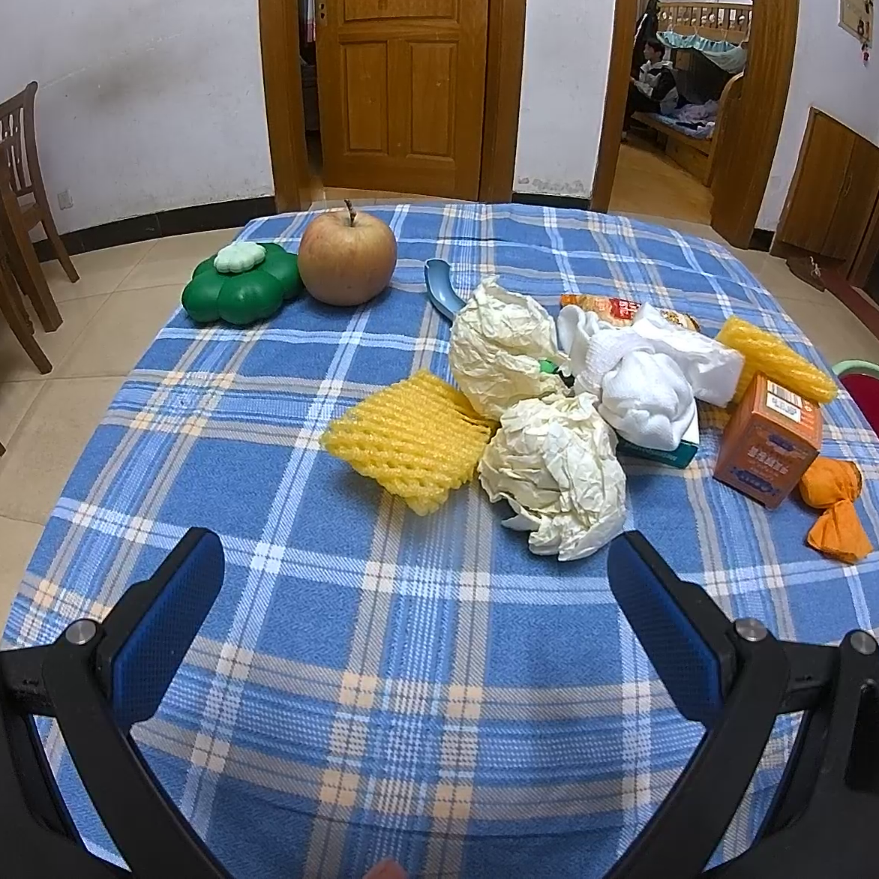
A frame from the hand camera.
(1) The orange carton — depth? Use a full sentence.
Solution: Along the camera's viewing axis, the orange carton is 17.3 centimetres out.
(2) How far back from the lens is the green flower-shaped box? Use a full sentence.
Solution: The green flower-shaped box lies at roughly 28.8 centimetres from the camera.
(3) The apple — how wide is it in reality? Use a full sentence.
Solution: A gripper closing on the apple needs an opening of about 6.6 centimetres.
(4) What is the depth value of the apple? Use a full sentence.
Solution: In this image, the depth of the apple is roughly 27.9 centimetres.
